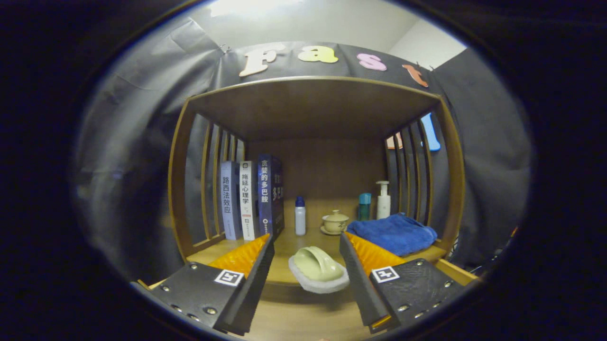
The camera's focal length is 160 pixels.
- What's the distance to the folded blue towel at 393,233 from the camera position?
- roughly 10.5 inches
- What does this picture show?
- A two-fingered gripper with orange pads reaches toward a wooden shelf holding books, bottles, a lidded cup, a blue towel and a pale green slipper.
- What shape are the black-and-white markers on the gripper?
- They are square.
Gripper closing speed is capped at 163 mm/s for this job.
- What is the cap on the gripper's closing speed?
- 163 mm/s
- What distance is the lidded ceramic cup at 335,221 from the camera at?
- roughly 16.2 inches
